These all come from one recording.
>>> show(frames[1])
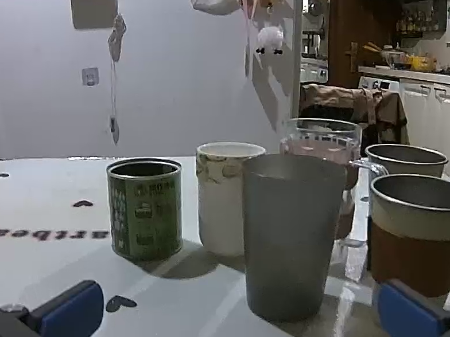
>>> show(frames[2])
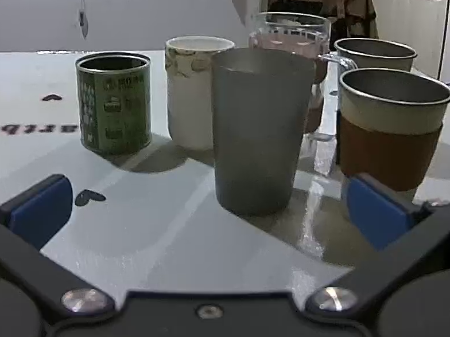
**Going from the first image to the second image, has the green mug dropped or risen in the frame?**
Risen.

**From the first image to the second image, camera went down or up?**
Down.

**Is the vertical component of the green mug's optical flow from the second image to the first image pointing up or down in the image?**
Down.

